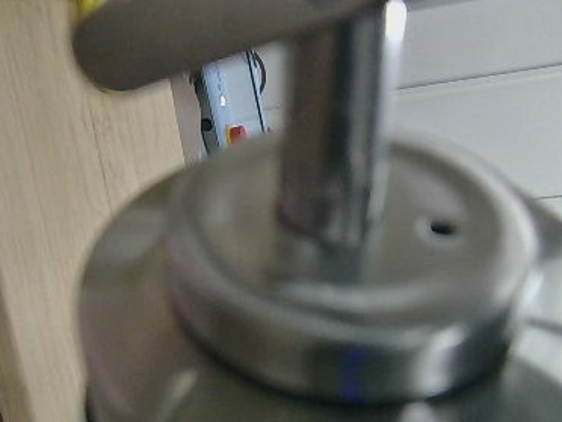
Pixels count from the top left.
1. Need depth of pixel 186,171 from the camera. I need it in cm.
~12.9 cm
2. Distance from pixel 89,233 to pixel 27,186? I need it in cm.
~5.7 cm
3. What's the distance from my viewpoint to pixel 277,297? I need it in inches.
~4.1 in
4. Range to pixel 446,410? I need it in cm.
~10.4 cm
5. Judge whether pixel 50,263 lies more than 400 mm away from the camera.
nope
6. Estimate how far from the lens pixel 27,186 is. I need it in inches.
~12.1 in
